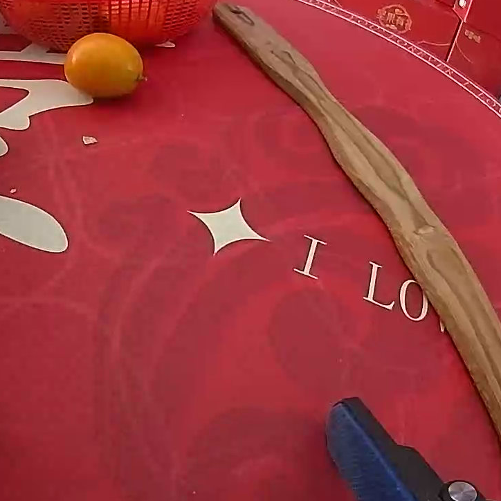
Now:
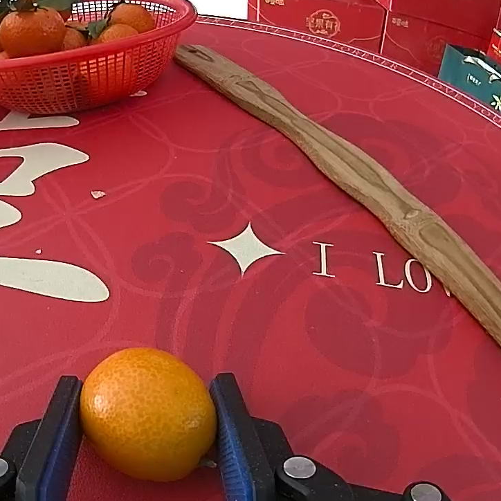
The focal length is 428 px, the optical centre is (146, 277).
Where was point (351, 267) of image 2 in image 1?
[339, 272]
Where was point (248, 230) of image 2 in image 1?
[236, 208]
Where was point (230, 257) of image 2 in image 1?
[206, 232]
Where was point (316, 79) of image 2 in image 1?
[361, 66]
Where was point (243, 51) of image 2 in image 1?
[292, 23]
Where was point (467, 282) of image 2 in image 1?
[466, 322]
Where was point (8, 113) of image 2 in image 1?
[29, 45]
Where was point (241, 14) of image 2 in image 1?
out of view
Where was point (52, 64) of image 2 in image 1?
[73, 0]
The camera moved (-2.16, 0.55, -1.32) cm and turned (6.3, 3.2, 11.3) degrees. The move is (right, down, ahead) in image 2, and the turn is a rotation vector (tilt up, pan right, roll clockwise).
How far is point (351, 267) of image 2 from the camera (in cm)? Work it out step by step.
Match in image 1: (339, 272)
Lens distortion: too large to triangulate
Estimated depth: about 15.7 cm
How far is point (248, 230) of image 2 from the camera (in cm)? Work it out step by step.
Match in image 1: (236, 208)
Lens distortion: small
Without the rotation = (236, 208) rotated by (-6.3, -3.2, -11.3) degrees = (200, 242)
Disparity in x = 200 - 248 = -48 px
Pixels from centre = 200 - 146 = 54 px
Depth = (focal length * move right - pixels from centre * move ahead) / disparity = (428 * (-2.16) - 54 * (-1.32)) / (-48) = (-924.48 - (-71.28)) / (-48) = -853.2 / (-48) = 17.8 cm
